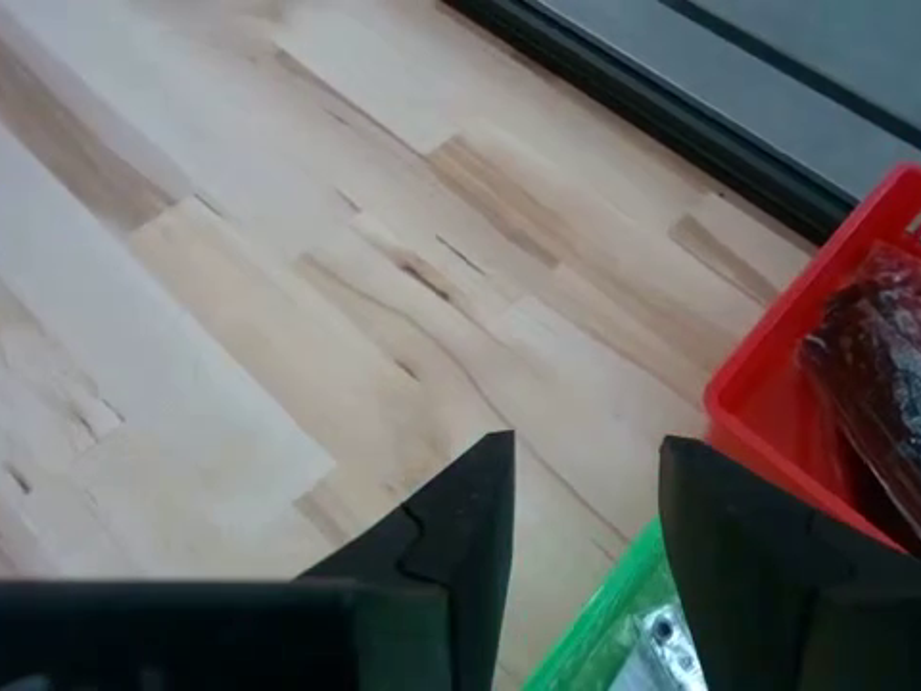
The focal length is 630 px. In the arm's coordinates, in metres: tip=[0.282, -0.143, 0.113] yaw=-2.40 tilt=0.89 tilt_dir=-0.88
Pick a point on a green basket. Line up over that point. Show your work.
Green basket: at (607, 615)
Spot straight below the gripper: (534, 584)
Gap right in the image ≈ 0.016 m
Gap up in the image ≈ -0.017 m
Image right, in the arm's axes = (cos(yaw), sin(yaw)) = (cos(-2.40), sin(-2.40)) = (-0.737, -0.675)
Image up, in the arm's axes = (-sin(yaw), cos(yaw)) = (0.675, -0.737)
Move = gap right · image right + gap up · image up = 0.016 · (-0.737, -0.675) + (-0.017) · (0.675, -0.737) = (-0.023, 0.002) m
New position = tip + move = (0.282, -0.143) + (-0.023, 0.002) = (0.259, -0.141) m
Distance to move = √((-0.023)² + 0.002²) = 0.023 m
Lined up before the move (within 0.02 m)? 0.023 ≥ 0.02, so no
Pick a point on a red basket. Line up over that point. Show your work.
Red basket: at (918, 217)
Spot straight below the gripper: (534, 584)
Gap right in the image ≈ 0.159 m
Gap up in the image ≈ 0.139 m
Image right, in the arm's axes = (cos(yaw), sin(yaw)) = (cos(-2.40), sin(-2.40)) = (-0.737, -0.675)
Image up, in the arm's axes = (-sin(yaw), cos(yaw)) = (0.675, -0.737)
Move = gap right · image right + gap up · image up = 0.159 · (-0.737, -0.675) + 0.139 · (0.675, -0.737) = (-0.023, -0.210) m
New position = tip + move = (0.282, -0.143) + (-0.023, -0.210) = (0.259, -0.353) m
Distance to move = √((-0.023)² + (-0.210)²) = 0.211 m
Lined up before the move (within 0.02 m)? 0.211 ≥ 0.02, so no
